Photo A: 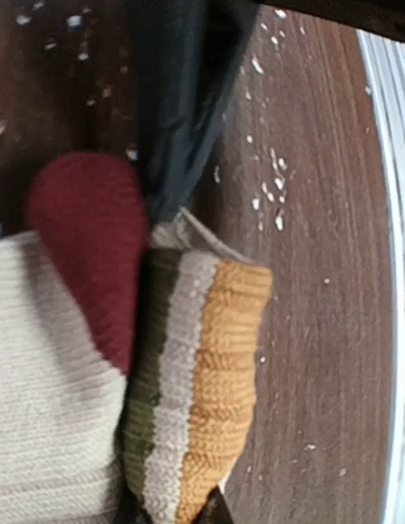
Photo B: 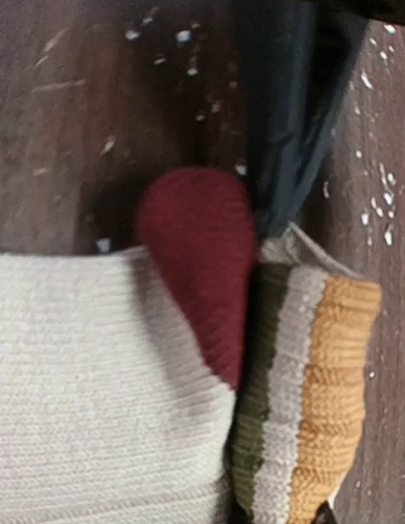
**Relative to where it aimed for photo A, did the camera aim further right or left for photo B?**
left

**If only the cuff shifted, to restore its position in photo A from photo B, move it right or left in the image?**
left

